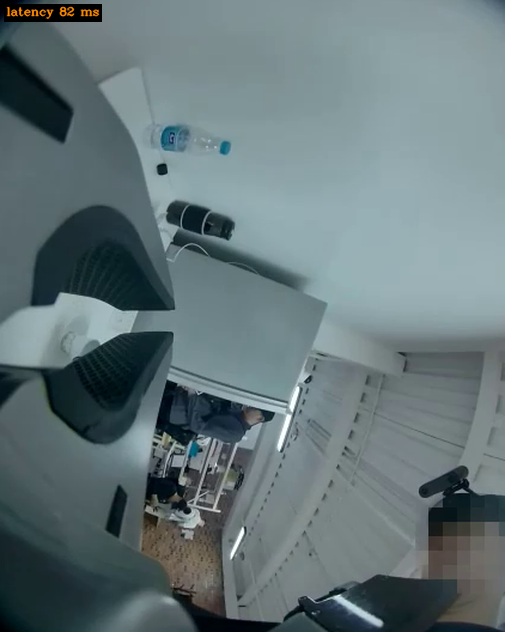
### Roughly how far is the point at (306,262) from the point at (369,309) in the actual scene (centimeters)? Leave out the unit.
52.1

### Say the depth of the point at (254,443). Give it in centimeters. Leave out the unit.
338.5

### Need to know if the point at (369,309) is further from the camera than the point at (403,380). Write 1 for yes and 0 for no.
0

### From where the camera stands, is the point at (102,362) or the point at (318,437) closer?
point at (102,362)

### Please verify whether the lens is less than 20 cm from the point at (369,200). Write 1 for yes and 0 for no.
0

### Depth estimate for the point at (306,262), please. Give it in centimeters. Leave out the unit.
74.4

